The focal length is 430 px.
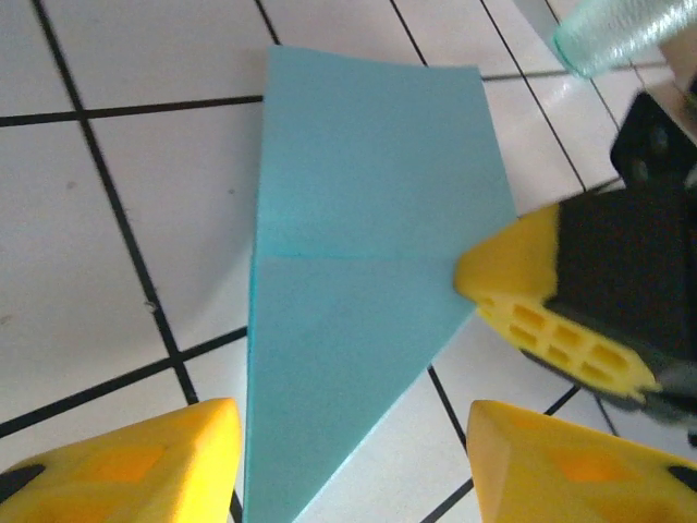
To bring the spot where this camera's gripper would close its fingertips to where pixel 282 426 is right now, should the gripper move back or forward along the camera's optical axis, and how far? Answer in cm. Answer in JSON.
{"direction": "forward", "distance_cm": 2.7}

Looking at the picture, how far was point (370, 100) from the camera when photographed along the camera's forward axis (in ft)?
0.629

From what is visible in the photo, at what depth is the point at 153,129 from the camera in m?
0.175

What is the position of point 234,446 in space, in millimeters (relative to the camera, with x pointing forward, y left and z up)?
(90, 23, -38)

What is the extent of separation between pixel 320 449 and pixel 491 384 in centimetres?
12.3

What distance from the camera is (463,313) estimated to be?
146 millimetres

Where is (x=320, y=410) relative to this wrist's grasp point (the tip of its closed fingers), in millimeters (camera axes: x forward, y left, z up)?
(31, 9, -8)

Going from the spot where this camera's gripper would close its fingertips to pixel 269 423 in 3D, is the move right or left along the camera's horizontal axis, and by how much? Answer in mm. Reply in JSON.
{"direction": "left", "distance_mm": 23}

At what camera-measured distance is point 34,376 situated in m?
0.131

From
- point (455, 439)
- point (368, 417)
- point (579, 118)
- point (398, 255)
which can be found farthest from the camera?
point (579, 118)

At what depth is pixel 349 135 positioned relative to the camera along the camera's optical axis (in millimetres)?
183

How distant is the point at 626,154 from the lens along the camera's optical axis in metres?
0.185

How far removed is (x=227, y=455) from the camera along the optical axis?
0.085 m

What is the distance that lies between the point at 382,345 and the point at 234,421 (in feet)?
0.195

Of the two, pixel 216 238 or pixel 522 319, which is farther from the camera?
pixel 216 238

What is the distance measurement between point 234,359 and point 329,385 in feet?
0.158

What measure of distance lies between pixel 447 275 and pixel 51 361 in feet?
0.436

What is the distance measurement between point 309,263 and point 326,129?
2.55 inches

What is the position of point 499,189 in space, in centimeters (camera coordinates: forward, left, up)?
(17.5, -6.2, 3.1)

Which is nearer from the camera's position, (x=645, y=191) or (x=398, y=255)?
(x=645, y=191)

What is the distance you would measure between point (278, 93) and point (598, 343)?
0.514ft

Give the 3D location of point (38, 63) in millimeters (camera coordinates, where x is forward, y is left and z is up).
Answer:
(162, 117, 76)

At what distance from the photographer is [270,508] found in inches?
4.39

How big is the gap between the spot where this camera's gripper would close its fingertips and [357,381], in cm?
3.7

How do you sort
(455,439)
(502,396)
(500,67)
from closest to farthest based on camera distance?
1. (455,439)
2. (502,396)
3. (500,67)

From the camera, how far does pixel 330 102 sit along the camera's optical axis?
0.190 metres

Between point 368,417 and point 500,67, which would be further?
point 500,67
